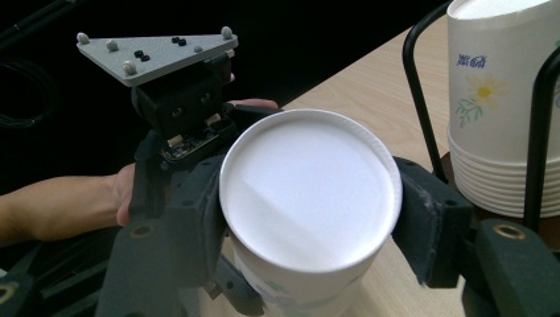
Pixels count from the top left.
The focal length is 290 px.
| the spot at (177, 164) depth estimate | 16.5 cm |
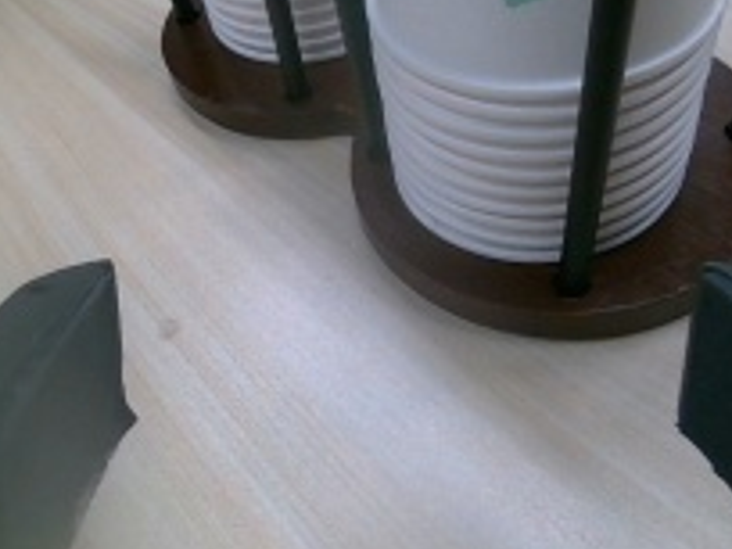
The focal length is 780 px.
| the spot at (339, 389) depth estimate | 18.4 cm |
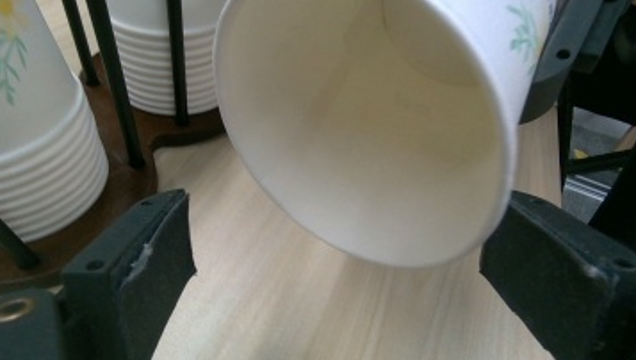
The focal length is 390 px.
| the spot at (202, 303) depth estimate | 16.4 cm |
